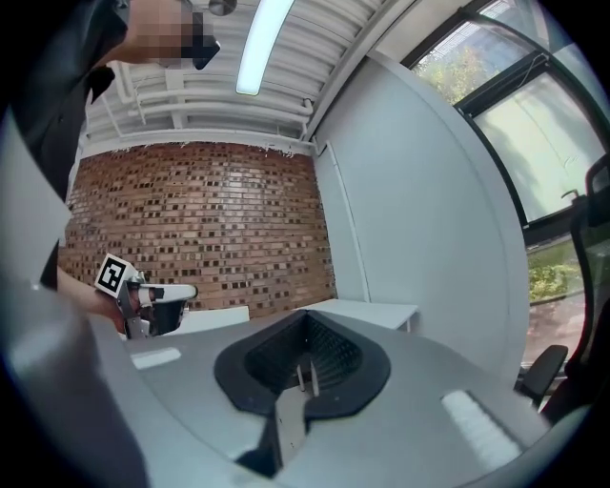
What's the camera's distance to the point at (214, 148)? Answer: 119.6 cm.
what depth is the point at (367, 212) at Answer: 100.9 cm.
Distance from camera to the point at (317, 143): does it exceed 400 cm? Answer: No.
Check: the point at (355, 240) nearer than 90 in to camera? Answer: Yes.
